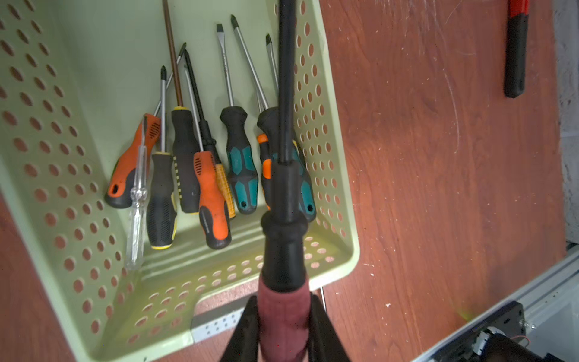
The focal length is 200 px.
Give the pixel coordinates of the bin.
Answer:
[40, 175]

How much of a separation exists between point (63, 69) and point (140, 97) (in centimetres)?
5.6

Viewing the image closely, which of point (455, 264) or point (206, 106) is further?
point (455, 264)

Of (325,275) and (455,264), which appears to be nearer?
(325,275)

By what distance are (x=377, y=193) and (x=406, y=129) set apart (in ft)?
0.309

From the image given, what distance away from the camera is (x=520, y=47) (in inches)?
12.34

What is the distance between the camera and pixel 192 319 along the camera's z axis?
0.153m

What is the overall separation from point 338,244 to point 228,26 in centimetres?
23.7

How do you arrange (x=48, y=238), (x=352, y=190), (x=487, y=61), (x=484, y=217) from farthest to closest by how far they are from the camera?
(x=484, y=217), (x=487, y=61), (x=352, y=190), (x=48, y=238)

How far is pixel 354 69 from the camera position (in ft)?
0.836

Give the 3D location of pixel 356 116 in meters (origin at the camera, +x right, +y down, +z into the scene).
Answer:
(0.091, -0.081, 0.261)

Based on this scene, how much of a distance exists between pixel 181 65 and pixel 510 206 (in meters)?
0.547

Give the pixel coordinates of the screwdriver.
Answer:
(283, 244)

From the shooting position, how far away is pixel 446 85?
11.71 inches

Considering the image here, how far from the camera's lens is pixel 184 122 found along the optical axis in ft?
0.637

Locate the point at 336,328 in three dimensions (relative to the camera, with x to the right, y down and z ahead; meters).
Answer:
(0.069, 0.187, 0.280)

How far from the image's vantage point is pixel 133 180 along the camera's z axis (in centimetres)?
18.3

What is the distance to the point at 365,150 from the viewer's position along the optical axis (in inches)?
10.56

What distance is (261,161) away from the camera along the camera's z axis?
22.3 centimetres
